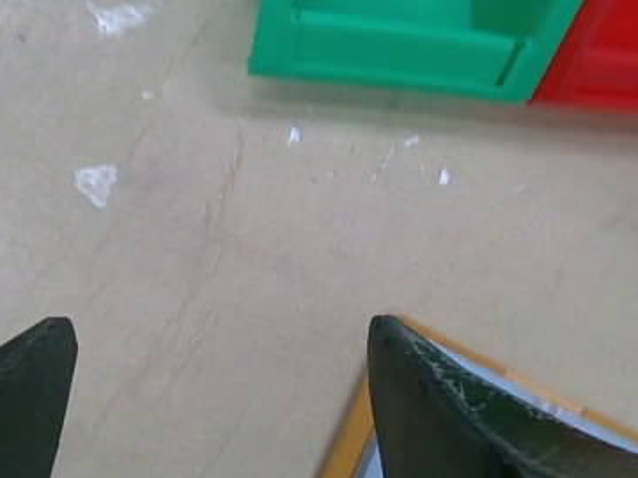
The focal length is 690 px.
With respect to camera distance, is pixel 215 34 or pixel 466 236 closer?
pixel 215 34

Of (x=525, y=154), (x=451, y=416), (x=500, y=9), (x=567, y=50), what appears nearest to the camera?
(x=451, y=416)

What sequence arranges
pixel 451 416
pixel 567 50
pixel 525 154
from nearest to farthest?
pixel 451 416, pixel 567 50, pixel 525 154

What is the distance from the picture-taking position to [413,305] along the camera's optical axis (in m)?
0.305

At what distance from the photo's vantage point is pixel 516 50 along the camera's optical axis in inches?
10.99

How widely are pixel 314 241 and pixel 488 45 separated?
10.5cm

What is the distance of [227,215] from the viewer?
0.928ft

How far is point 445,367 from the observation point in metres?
0.114

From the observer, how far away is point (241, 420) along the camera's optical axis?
10.94 inches

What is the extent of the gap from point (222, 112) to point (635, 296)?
0.212 meters

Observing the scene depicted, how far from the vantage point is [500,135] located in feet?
1.066

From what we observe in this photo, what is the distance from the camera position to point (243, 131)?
11.34 inches

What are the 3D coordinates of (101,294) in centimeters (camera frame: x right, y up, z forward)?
(-8.5, -2.2, 26.5)

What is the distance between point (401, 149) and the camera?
309 mm

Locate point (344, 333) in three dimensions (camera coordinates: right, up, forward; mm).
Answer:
(10, -40, 294)

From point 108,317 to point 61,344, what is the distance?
0.137 meters

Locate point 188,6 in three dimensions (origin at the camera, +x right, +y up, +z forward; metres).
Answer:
(-0.055, 0.099, 0.286)

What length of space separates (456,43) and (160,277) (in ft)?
0.488

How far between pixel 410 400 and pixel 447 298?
200 mm

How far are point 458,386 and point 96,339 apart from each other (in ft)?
0.633

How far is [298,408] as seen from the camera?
0.285 m

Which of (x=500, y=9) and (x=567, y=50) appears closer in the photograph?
(x=567, y=50)

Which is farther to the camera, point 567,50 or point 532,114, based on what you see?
point 532,114
